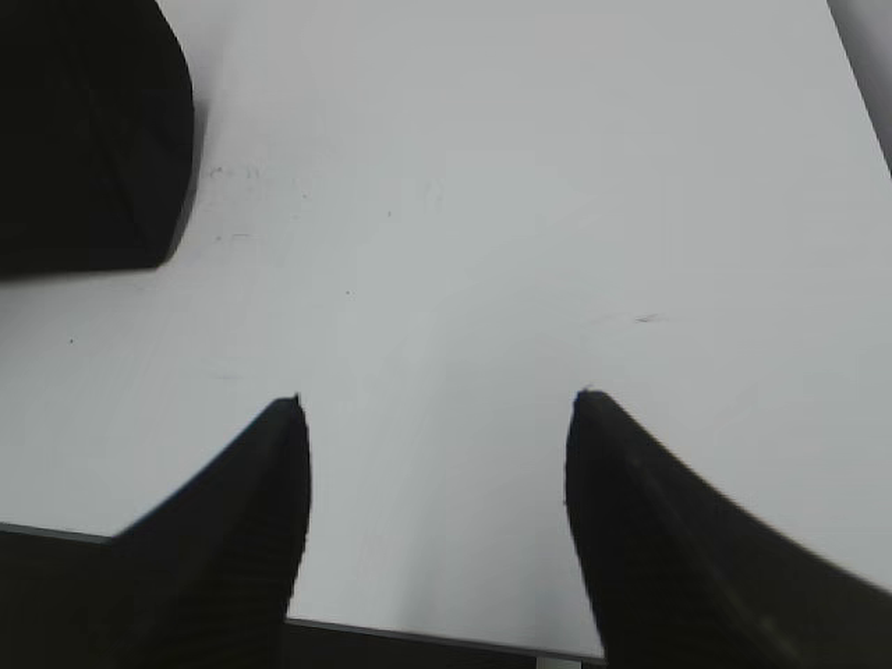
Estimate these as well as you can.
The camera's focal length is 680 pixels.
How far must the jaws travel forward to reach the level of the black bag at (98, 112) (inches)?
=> 10.3 inches
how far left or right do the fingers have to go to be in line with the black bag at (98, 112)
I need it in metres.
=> left 0.168 metres
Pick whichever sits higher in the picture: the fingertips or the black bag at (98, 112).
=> the black bag at (98, 112)
